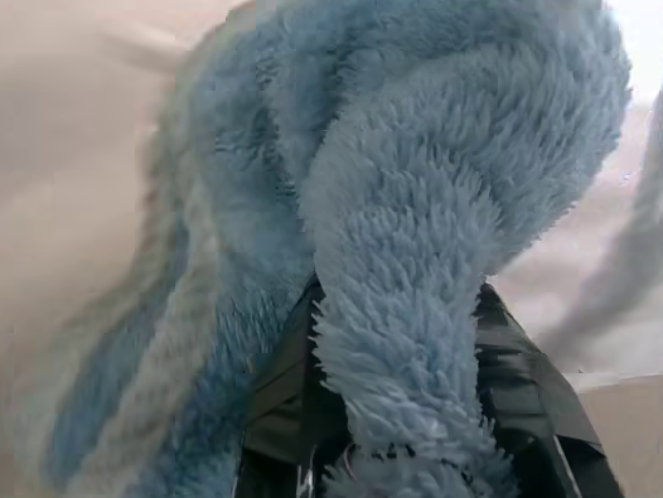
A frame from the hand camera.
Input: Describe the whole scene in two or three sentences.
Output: A fluffy blue cloth with a paler edge fills much of the view, bunched up and held between two black gripper fingers. The background is a pale, blurry surface, with a bright area at the upper right.
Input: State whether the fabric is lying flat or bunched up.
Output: The fabric is bunched up and folded over.
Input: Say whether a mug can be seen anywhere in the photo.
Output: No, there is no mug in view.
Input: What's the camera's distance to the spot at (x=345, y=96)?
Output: About 3 inches
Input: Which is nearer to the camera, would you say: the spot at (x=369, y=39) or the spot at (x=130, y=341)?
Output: The spot at (x=369, y=39)
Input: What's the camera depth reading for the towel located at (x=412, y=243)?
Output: About 2 inches
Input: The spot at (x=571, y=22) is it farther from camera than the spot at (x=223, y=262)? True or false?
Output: False
